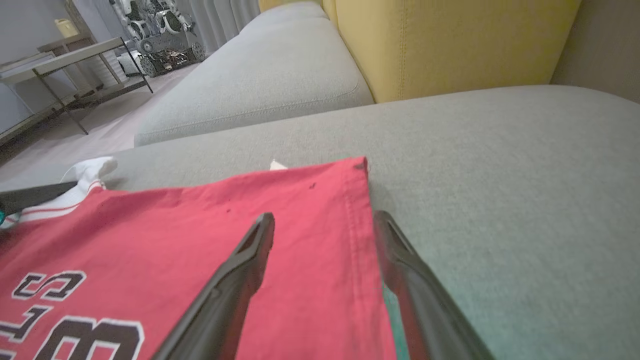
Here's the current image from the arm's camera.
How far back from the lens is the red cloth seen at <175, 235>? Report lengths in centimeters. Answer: around 18.7 cm
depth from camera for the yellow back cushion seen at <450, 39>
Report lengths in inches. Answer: around 14.9 in
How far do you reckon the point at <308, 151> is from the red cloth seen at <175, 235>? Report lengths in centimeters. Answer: around 14.4 cm
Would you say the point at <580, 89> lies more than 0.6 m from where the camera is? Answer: no
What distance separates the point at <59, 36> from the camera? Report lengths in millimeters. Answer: around 2158 mm
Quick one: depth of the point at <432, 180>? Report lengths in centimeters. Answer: around 19.8 cm
